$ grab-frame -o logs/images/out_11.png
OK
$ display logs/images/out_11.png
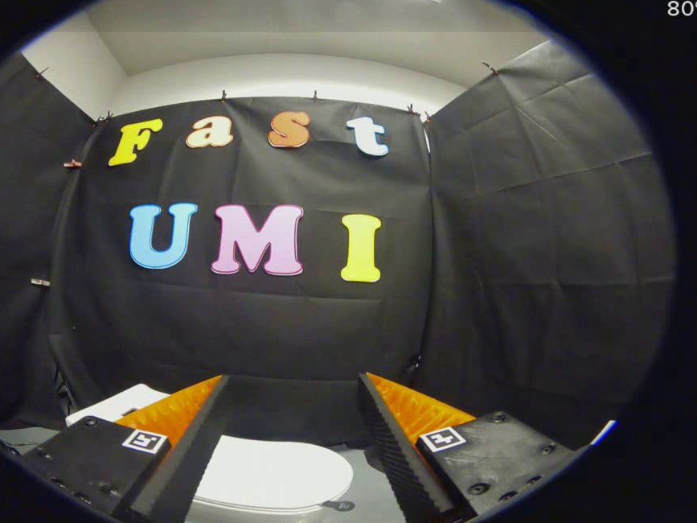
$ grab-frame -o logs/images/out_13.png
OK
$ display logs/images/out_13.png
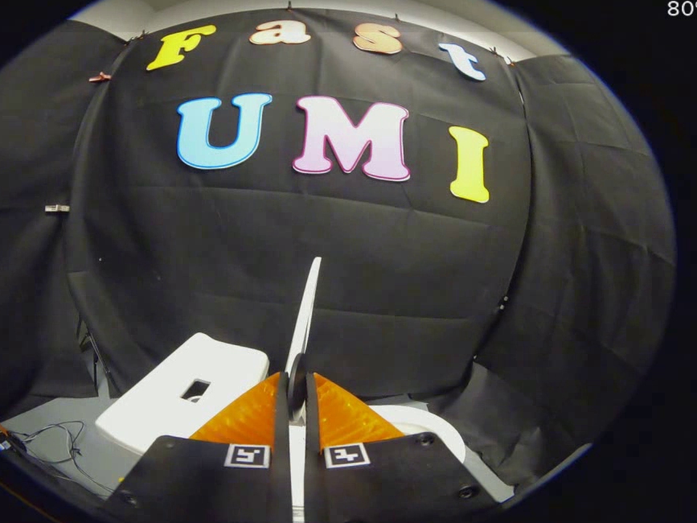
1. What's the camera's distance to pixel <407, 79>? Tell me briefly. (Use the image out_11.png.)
About 1.274 m.
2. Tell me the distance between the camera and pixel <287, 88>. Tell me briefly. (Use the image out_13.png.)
Roughly 0.677 m from the viewpoint.
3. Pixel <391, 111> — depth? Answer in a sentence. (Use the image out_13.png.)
It's 0.744 m away.
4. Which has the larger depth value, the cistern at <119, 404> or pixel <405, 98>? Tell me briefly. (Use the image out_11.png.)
Probably pixel <405, 98>.
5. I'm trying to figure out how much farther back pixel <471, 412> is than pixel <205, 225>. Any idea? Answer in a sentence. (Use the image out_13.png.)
I'd say 0.209 m.
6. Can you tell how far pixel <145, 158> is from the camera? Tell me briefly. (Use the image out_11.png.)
Maybe 0.858 m.
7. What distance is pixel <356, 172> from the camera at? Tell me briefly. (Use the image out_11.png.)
Depth: 1.118 m.
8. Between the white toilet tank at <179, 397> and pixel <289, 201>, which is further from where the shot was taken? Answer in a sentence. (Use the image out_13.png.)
The farther one is pixel <289, 201>.
